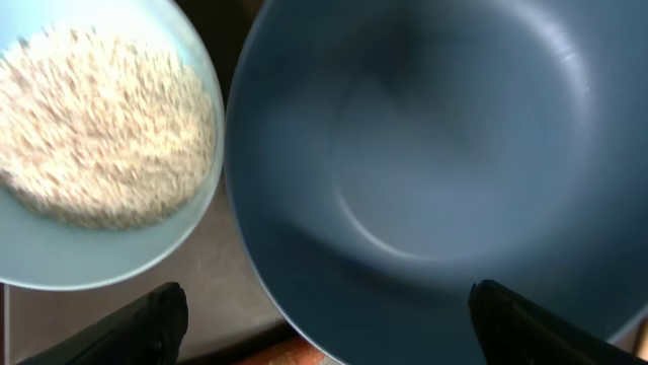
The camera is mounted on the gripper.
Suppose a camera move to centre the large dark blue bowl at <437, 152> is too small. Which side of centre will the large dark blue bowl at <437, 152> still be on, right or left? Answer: right
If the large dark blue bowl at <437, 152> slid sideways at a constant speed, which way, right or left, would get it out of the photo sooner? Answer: right
